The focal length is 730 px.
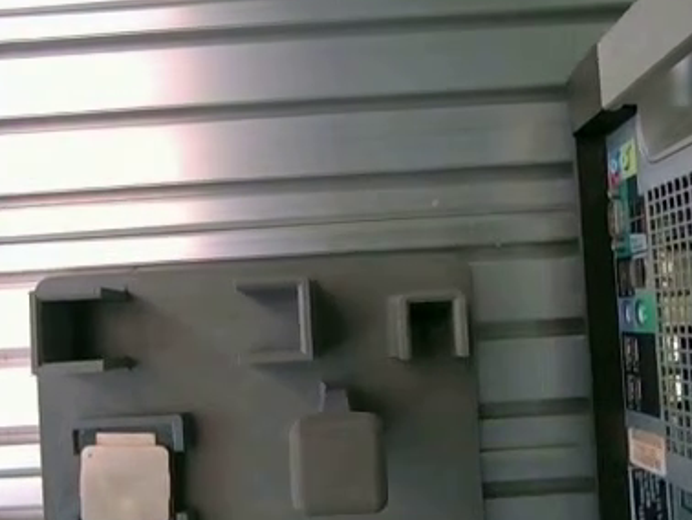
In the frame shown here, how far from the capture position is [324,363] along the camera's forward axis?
36.0 centimetres

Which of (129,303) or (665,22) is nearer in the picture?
(665,22)

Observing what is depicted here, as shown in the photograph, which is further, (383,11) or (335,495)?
(383,11)

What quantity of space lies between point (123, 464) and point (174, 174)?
0.146m

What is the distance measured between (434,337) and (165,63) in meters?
0.196

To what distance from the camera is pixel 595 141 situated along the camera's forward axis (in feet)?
1.170

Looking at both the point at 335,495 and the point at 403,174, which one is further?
the point at 403,174

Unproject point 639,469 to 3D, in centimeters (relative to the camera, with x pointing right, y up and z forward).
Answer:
(13.7, -9.8, 33.5)

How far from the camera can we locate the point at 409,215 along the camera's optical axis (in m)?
0.372

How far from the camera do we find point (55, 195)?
0.372 metres

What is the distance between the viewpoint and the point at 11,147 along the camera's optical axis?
0.374 meters

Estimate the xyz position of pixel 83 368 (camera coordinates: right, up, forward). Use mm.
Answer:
(-118, -49, 319)

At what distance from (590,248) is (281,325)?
155mm

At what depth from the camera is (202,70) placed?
377mm

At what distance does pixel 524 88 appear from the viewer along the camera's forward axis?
1.239 ft

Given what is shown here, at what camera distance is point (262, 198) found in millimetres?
372

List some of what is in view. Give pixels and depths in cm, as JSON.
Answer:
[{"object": "holder block", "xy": [367, 352], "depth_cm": 36.1}]

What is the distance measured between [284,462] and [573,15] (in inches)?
10.64
